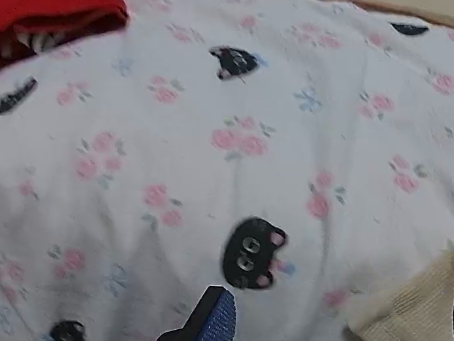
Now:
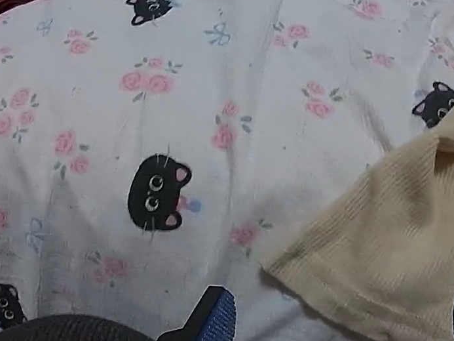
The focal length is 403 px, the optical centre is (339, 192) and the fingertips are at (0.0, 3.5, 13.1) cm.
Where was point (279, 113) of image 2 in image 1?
[370, 186]
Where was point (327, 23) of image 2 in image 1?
[408, 96]
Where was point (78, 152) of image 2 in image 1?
[170, 206]
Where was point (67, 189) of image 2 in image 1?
[156, 241]
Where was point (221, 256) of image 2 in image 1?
[311, 316]
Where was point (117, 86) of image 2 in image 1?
[208, 142]
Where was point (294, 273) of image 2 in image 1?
[378, 333]
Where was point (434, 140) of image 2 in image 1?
out of view
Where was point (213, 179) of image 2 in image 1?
[307, 245]
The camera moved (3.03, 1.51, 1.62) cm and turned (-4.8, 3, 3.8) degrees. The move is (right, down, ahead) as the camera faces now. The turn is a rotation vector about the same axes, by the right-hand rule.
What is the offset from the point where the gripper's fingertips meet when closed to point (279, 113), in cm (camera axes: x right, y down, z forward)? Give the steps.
Same point in image 1: (370, 186)
Lens distortion: small
Corrected for the turn = (370, 186) rotated by (4.8, -3, -3.8) degrees = (347, 151)
Shift in x = 347 - 279 = 68 px
Pixels from centre = 347 - 339 = 8 px
Depth = (focal length · move right - pixels from centre · move ahead) / shift = (403 · 3.03 - 8 · 1.62) / 68 = (1221.09 - 12.96) / 68 = 1208.13 / 68 = 17.8 cm
Right of the camera = (x - centre x) · depth / focal length = (279 - 339) · 17.8 / 403 = -2.7 cm
Down from the camera = (y - centre y) · depth / focal length = (113 - 192) · 17.8 / 403 = -3.5 cm
Offset = (right, down, depth) - fingertips = (-2.7, -3.5, 17.8) - (0.0, 3.5, 13.1) = (-2.7, -7.0, 4.7) cm
Is that point where the fingertips would close? no
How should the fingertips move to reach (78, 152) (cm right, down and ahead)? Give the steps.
Same point in image 1: (170, 206)
Lens distortion: too large to triangulate
Depth ≈ 15.0 cm
Right of the camera ≈ -11.5 cm
Down from the camera ≈ -1.7 cm
Offset = (right, down, depth) - fingertips = (-11.5, -1.7, 15.0) - (0.0, 3.5, 13.1) = (-11.5, -5.2, 1.9) cm
Is that point where the fingertips would close? no
